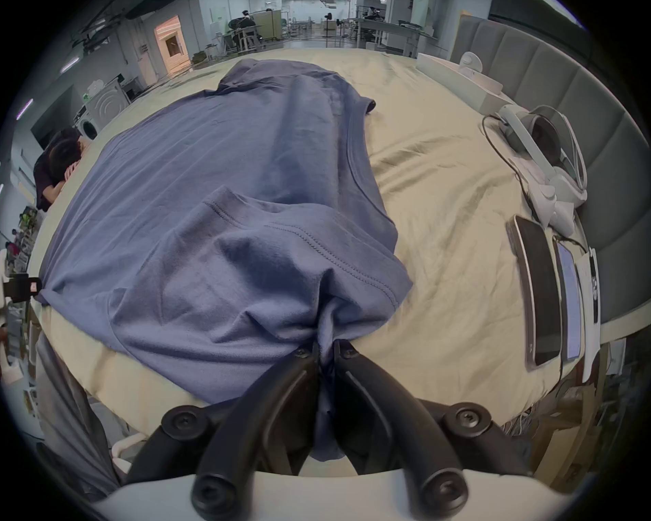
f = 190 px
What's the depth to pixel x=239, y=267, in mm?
116mm, roughly.

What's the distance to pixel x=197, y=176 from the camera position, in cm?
Close to 15cm.

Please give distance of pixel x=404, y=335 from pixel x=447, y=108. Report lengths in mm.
roughly 398mm

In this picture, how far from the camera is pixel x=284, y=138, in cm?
Depth: 17cm.

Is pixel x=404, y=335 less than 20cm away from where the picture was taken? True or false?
True.

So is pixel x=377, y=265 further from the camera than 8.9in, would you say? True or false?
False.

